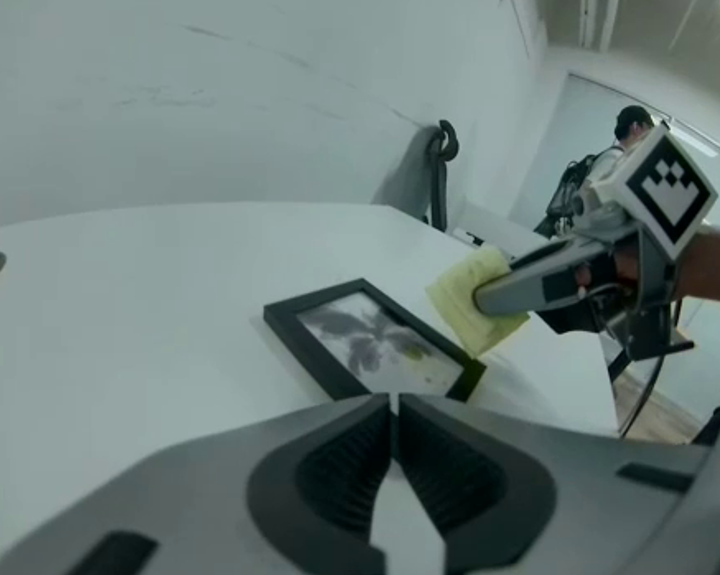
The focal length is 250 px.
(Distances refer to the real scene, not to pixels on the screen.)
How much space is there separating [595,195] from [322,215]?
0.415 m

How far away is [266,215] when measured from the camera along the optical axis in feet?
1.265

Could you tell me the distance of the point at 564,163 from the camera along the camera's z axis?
1.811 metres

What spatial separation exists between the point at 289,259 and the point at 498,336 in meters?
0.238

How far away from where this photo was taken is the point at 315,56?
53.1 cm

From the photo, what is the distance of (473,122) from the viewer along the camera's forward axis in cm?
130.5

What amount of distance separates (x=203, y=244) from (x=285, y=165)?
1.708ft

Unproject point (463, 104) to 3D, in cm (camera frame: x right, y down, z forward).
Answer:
(56.8, -105.4, 112.8)

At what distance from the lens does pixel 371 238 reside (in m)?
0.429

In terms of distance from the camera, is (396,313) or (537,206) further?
(537,206)

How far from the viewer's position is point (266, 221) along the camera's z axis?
36.5cm

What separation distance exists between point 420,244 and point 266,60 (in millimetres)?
593

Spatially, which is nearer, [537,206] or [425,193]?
[425,193]

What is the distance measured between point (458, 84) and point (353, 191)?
0.865m

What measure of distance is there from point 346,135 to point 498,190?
2166 millimetres

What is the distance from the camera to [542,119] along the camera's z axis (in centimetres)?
177.9

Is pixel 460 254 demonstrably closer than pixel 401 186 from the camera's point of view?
Yes

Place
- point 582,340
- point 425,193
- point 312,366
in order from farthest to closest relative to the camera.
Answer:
point 425,193 → point 582,340 → point 312,366

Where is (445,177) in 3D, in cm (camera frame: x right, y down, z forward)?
(45.9, -60.7, 122.3)

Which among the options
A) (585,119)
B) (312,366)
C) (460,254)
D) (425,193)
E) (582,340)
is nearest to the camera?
(312,366)

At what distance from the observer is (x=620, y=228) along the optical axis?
0.351 ft

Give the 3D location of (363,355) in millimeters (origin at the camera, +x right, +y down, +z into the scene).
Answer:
(2, 50, 182)

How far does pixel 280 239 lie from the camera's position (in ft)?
1.078
